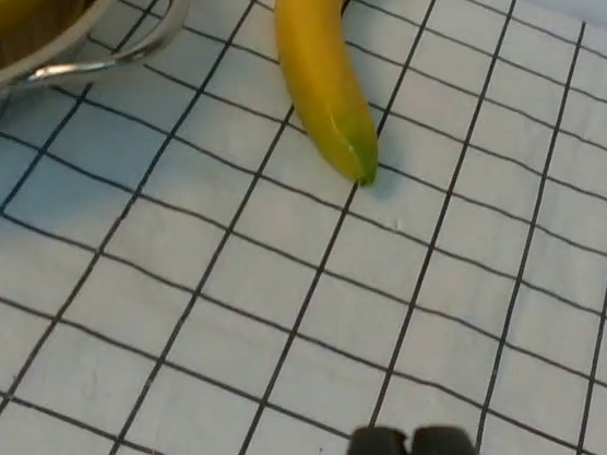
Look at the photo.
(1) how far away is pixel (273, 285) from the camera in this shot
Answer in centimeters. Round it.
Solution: It's about 47cm away.
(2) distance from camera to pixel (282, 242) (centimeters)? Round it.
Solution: I'd estimate 48cm.
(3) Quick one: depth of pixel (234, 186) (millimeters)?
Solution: Around 495mm.
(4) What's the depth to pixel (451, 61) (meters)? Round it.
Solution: Somewhere near 0.58m.
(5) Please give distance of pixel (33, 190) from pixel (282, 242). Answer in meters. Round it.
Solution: They're about 0.12m apart.
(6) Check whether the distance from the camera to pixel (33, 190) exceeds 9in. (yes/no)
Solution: Yes
